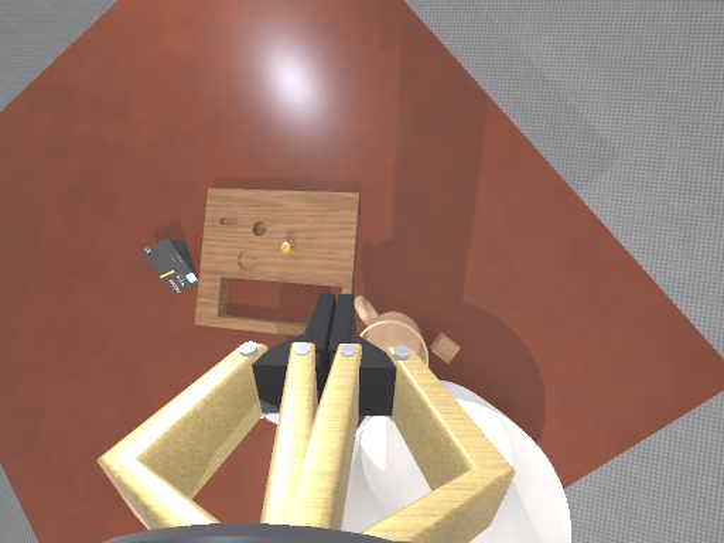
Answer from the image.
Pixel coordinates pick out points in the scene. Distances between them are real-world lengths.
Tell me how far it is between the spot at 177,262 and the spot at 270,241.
5.6 inches
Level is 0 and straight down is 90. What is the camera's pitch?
81 degrees
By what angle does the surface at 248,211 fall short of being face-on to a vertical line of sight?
0 degrees
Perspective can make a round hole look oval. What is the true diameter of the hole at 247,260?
1.1 inches
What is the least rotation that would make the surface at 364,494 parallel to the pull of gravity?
11 degrees
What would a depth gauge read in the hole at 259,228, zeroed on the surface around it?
0.4 inches
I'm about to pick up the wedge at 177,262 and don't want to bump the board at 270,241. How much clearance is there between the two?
0.5 inches
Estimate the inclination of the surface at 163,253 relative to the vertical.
64 degrees
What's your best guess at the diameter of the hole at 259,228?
0.8 inches
